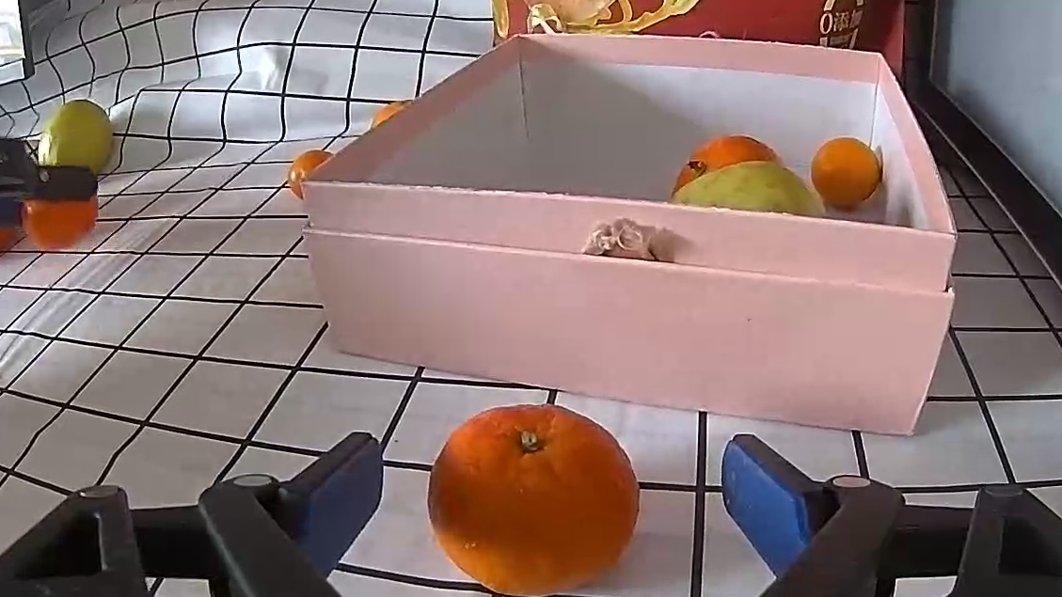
I'm about to grab the mandarin. How wide is it? A rough figure will do. ~4 cm
How far is the mandarin from me, looking through this camera? A rough figure will do. ~12 cm
Tell me how far into the scene the pink box sits, measured from the camera. A rough figure will do. ~20 cm
For this image, determine the depth of the green fruit. A rough figure will do. ~21 cm
